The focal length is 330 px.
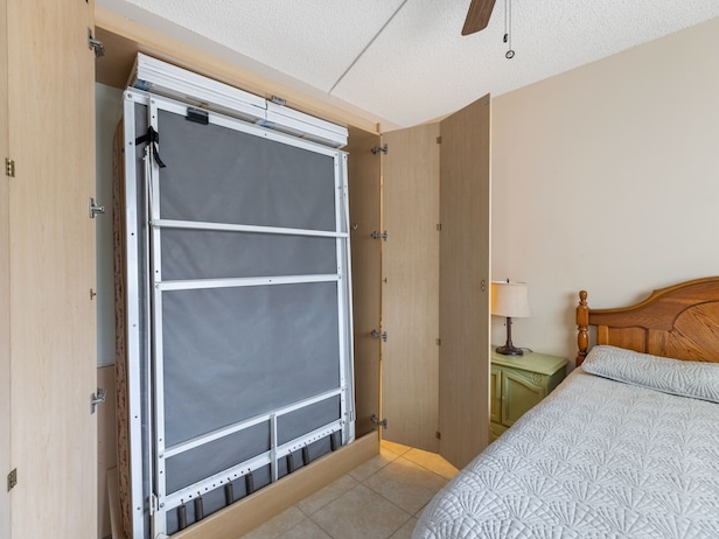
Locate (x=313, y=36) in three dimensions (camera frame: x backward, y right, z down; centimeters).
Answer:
(-193, -27, -138)

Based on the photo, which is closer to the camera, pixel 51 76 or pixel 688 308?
pixel 51 76

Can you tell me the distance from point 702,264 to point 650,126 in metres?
0.87

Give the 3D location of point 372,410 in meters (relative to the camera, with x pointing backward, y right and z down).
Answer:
(-2.50, 0.10, 1.07)

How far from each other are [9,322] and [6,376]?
132mm

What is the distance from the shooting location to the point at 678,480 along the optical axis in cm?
100

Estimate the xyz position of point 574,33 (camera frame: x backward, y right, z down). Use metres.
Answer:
(-1.91, 1.26, -1.39)

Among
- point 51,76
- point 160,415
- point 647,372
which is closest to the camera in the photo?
point 51,76

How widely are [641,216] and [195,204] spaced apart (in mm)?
2578

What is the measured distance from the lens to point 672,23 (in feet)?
6.06

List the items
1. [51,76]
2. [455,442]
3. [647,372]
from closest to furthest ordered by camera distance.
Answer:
[51,76], [647,372], [455,442]

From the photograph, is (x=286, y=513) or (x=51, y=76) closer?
(x=51, y=76)

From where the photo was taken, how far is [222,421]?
1.64m

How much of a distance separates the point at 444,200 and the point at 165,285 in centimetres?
168

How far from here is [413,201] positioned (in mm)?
2321

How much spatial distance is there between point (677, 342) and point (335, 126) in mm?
2398

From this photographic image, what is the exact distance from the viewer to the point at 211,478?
159cm

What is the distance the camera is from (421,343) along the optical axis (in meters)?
2.31

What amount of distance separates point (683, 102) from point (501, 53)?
3.53 feet

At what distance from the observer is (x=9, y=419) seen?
83cm

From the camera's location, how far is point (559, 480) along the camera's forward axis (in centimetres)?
101

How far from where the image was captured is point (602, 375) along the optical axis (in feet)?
6.13
